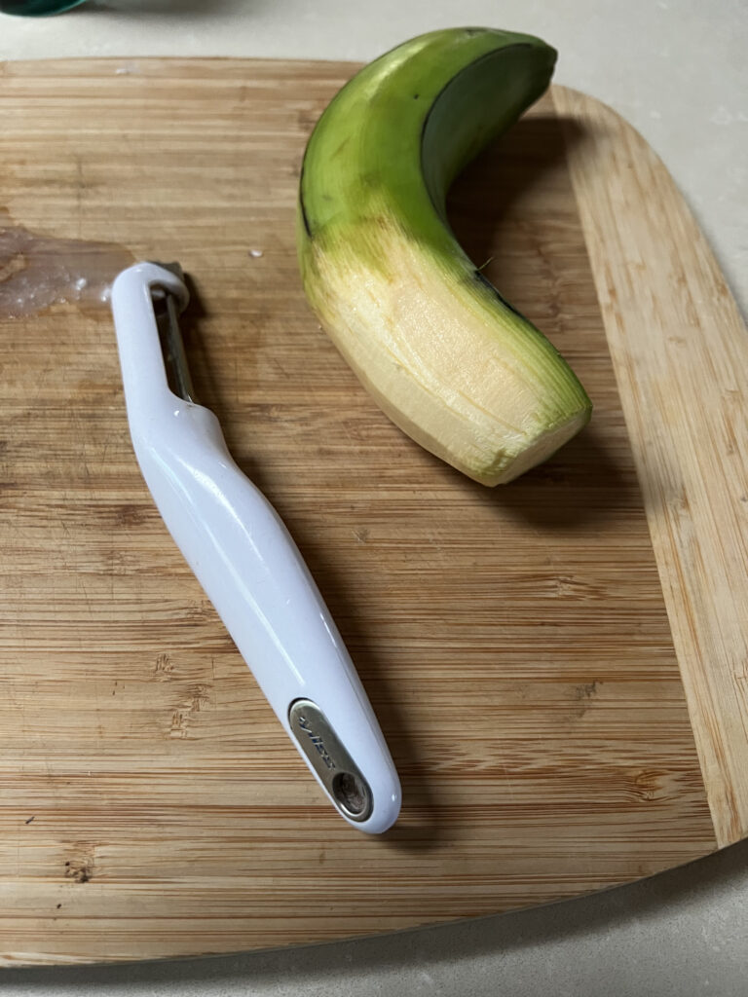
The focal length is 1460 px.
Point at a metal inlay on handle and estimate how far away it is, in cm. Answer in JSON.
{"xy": [330, 759], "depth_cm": 39.6}
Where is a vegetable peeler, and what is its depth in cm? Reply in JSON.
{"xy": [247, 557], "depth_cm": 41.6}
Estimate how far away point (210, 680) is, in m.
0.434
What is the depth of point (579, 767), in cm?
43.0
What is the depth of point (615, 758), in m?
0.433
